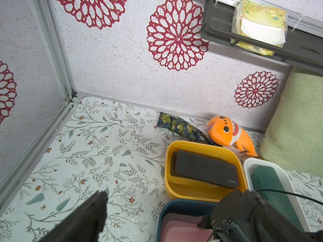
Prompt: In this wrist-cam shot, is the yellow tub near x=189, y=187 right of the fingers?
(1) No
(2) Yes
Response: (2)

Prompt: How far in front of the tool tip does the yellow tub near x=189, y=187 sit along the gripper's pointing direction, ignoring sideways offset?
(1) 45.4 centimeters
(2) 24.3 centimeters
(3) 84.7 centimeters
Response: (2)

